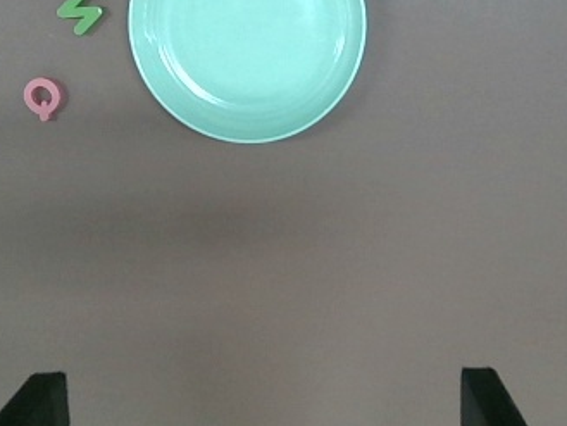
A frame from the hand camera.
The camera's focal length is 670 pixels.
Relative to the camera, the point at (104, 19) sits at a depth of 57 cm.
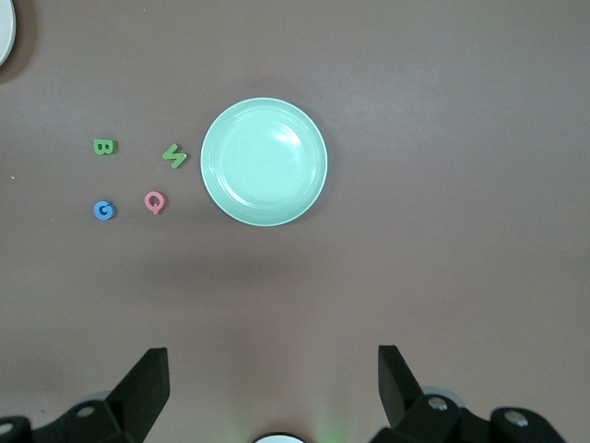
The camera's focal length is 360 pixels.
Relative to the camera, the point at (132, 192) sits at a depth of 60 cm.
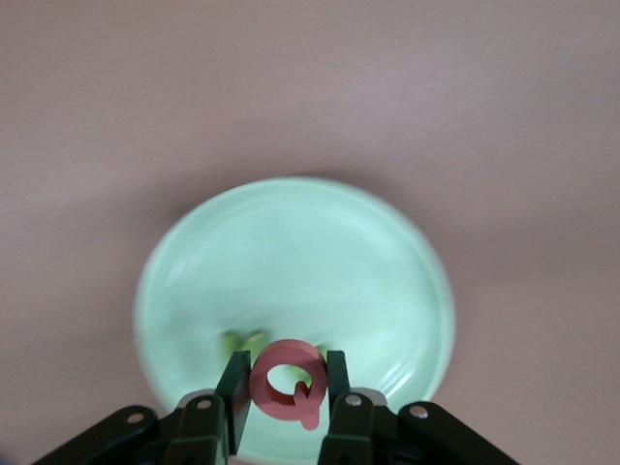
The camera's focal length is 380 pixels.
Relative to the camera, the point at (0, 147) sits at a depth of 24 cm.
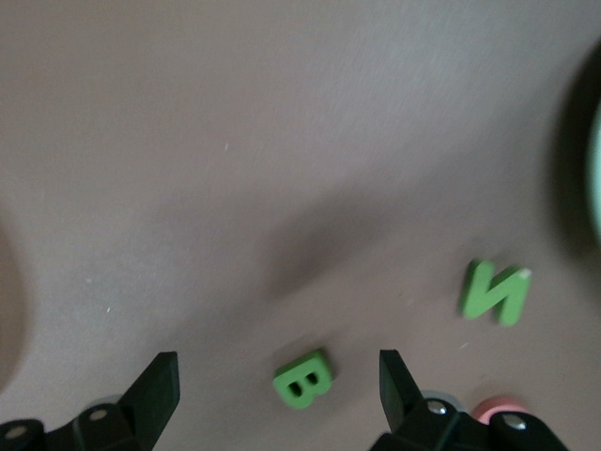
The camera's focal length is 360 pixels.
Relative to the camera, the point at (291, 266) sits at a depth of 21 cm.
